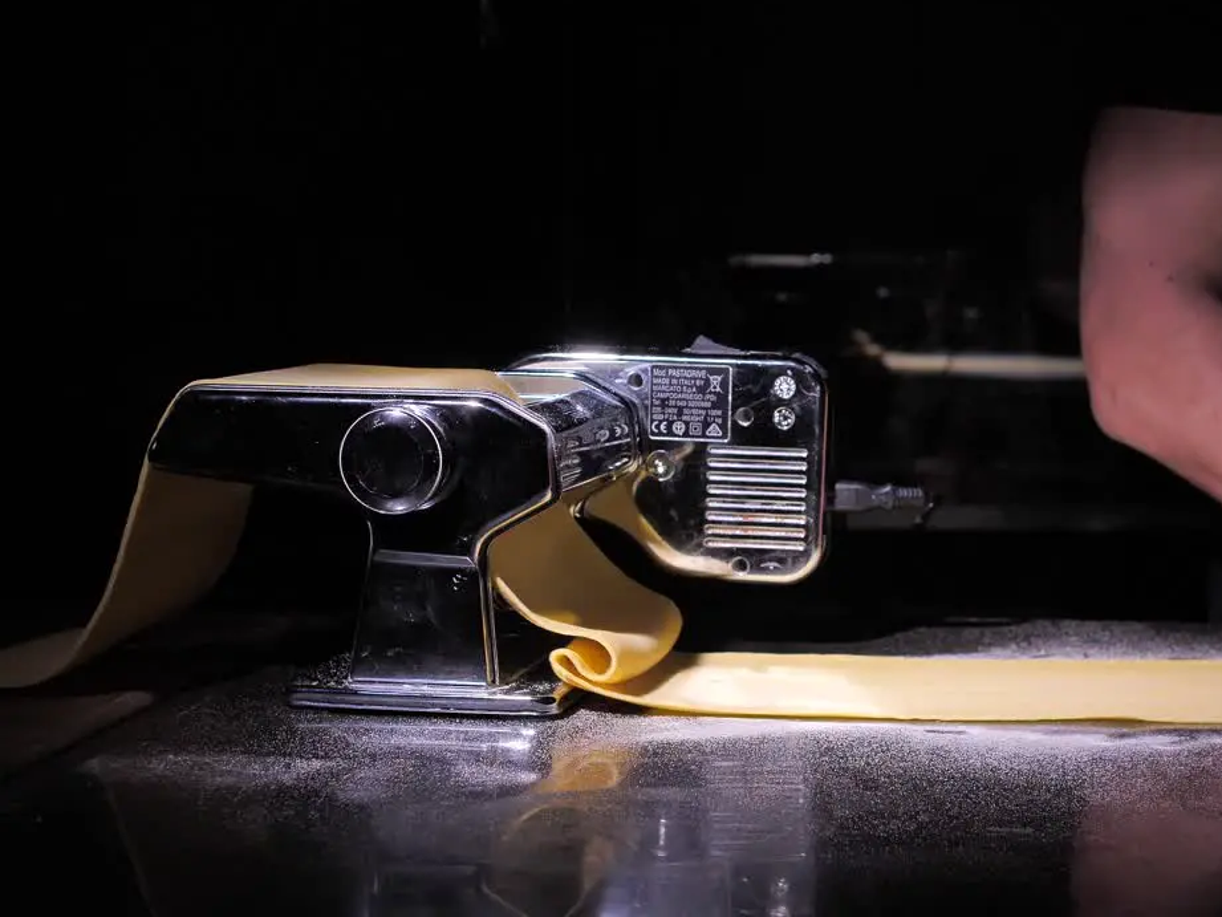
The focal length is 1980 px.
camera-to-chrome pasta roller at (508, 470) distance (mm) = 862
length of the chrome pasta roller at (508, 470) (mm) = 340
